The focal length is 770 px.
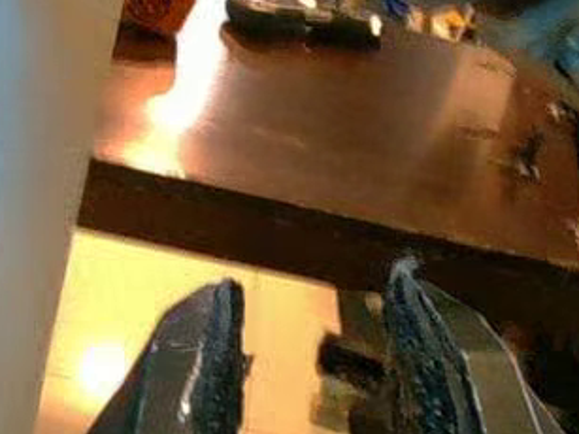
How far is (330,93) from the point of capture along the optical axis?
80.3 cm

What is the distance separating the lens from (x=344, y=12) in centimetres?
94.0

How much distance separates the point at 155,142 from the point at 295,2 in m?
0.397

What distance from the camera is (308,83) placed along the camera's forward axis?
2.632 ft

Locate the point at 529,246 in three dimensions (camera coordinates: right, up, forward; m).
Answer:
(0.188, -0.022, 0.638)

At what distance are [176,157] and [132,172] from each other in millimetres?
43

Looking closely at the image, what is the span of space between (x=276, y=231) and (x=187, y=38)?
0.319 m

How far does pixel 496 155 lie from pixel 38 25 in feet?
2.013

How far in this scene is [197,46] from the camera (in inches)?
31.09

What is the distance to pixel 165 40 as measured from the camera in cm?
77.9

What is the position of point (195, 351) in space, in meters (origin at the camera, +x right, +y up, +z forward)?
(-0.011, -0.016, 0.093)

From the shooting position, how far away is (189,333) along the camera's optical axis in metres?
0.097

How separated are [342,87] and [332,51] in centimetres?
10.2

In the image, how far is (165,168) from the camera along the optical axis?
21.34 inches

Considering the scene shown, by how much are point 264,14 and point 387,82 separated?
15.9 cm

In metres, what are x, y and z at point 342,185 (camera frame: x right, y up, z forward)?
(0.041, 0.025, 0.619)

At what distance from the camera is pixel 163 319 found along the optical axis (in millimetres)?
99

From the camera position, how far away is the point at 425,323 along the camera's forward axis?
9.6 cm
